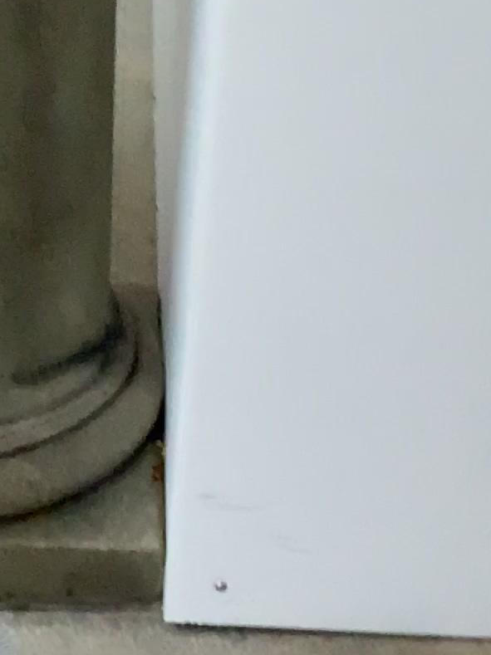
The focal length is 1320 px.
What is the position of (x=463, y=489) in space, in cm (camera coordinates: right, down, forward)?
(25, 18, 149)

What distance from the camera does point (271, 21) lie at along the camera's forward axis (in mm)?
1152

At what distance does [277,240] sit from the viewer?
4.20 ft

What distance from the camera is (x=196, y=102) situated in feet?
3.95

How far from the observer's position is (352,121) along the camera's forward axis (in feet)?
3.97

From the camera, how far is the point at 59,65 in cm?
138

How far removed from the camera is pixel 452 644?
5.25 feet

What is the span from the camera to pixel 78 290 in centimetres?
158

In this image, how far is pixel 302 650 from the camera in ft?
5.16

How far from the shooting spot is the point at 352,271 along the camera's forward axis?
1.30m
